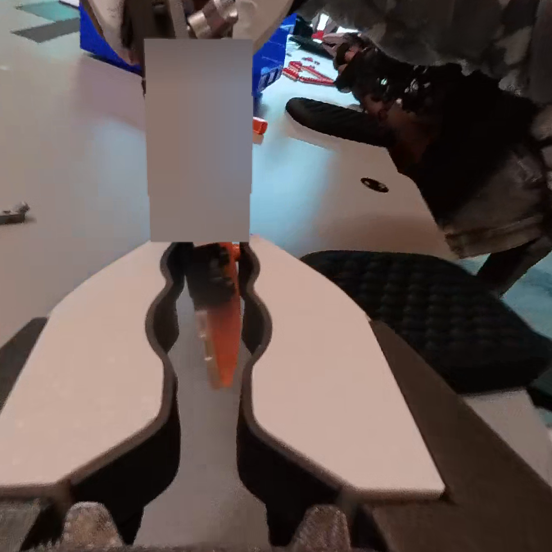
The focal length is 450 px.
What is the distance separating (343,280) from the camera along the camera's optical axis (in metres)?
0.323

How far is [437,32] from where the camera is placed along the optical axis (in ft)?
0.979

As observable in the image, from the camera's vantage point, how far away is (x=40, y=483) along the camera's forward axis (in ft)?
0.192

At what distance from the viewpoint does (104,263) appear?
0.278m

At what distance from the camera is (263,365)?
83 millimetres

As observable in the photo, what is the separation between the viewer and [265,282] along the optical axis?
4.18 inches

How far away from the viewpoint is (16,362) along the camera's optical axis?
7.6 centimetres

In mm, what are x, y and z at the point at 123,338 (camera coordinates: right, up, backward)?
(-30, -12, -85)

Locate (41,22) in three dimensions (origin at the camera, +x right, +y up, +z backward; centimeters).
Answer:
(-40.3, 43.2, -72.2)

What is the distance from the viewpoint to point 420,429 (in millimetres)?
76

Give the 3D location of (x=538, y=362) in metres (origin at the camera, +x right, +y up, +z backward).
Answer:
(0.171, -0.058, -0.333)

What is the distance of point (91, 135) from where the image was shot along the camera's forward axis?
1.373 feet
